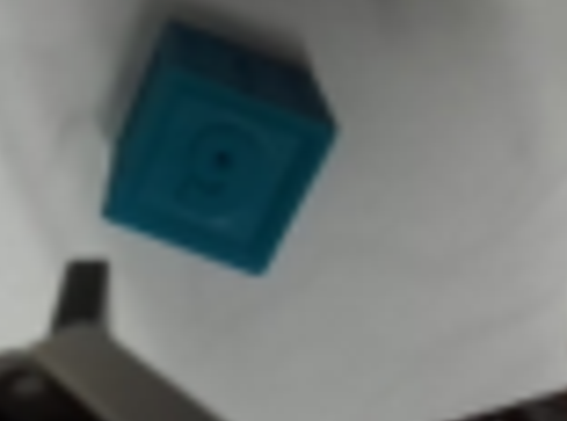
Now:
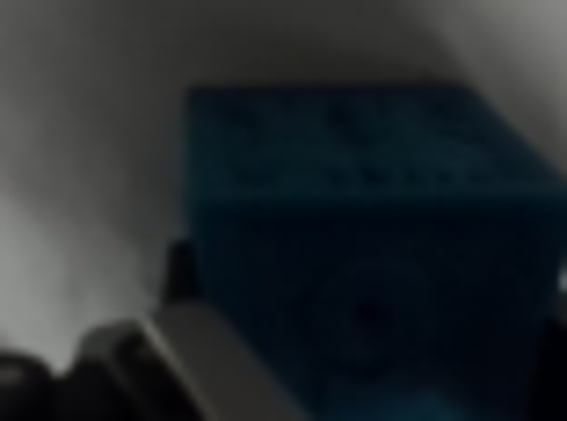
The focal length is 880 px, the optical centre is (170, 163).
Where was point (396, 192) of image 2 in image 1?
[248, 103]
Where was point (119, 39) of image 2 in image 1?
out of view
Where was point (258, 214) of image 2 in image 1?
[184, 94]
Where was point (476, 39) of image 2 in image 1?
[318, 51]
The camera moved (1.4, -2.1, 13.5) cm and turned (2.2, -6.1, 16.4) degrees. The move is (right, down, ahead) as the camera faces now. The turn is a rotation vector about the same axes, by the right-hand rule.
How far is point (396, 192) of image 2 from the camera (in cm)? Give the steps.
In image 1: (248, 103)
Lens distortion: small
Without the rotation = (248, 103) rotated by (-2.2, 6.1, -16.4) degrees = (326, 103)
Parallax in y = 103 - 192 = -89 px
Pixels from centre = 103 - 163 = -60 px
Depth = (focal length × move down - pixels from centre × move ahead) / parallax = (880 × (-2.1) - (-60) × 13.5) / (-89) = (-1848 - (-810)) / (-89) = -1038 / (-89) = 11.7 cm
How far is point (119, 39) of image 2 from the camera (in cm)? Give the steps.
In image 1: out of view, so can't triangulate
Depth by eye ≈ 16.5 cm
